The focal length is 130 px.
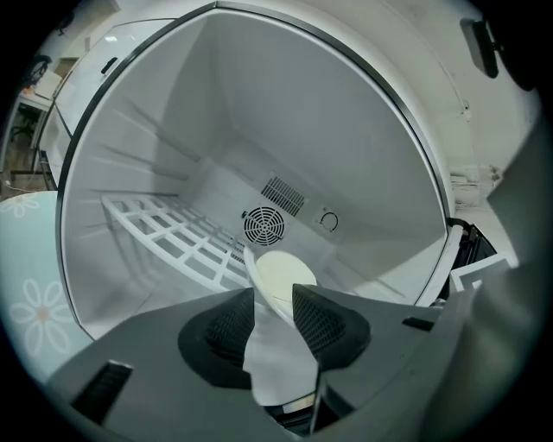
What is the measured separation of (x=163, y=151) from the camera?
114mm

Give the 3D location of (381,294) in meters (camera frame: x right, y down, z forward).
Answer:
(0.156, 0.110, 0.148)

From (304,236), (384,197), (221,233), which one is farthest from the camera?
(304,236)

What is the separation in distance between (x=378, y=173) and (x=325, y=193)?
14.3cm

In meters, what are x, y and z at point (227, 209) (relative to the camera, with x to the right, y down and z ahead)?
(-0.094, -0.022, 0.241)

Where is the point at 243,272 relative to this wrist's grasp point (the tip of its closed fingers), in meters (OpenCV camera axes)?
(-0.047, 0.007, 0.034)

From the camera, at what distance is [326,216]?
0.283 meters

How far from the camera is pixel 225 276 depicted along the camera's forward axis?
4.55 inches

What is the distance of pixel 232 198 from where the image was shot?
0.241 meters

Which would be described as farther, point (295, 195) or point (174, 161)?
point (295, 195)

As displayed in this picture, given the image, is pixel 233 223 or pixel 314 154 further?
pixel 233 223

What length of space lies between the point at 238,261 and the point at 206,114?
0.669 ft

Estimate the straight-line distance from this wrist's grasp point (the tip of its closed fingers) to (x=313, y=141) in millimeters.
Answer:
164

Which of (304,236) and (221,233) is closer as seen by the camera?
(221,233)

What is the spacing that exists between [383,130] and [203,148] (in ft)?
0.805

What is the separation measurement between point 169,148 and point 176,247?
12.2 centimetres

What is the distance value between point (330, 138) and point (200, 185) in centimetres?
22.7

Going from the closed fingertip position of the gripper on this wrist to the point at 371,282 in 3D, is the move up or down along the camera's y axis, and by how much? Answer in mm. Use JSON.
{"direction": "down", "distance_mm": 48}

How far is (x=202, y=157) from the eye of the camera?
20.5 cm

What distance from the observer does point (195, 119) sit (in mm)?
125

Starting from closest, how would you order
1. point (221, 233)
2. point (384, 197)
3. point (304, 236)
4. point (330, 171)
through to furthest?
point (384, 197) → point (330, 171) → point (221, 233) → point (304, 236)

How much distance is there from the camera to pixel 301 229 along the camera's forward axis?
0.911 ft

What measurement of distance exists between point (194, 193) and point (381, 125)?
0.932ft

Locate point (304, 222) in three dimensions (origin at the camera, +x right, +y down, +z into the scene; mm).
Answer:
(60, 3, 277)

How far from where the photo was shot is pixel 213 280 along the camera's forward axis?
9.9 cm

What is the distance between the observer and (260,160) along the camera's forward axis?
9.42 inches

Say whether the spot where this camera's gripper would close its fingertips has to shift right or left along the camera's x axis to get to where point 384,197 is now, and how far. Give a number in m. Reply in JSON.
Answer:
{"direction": "right", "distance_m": 0.139}
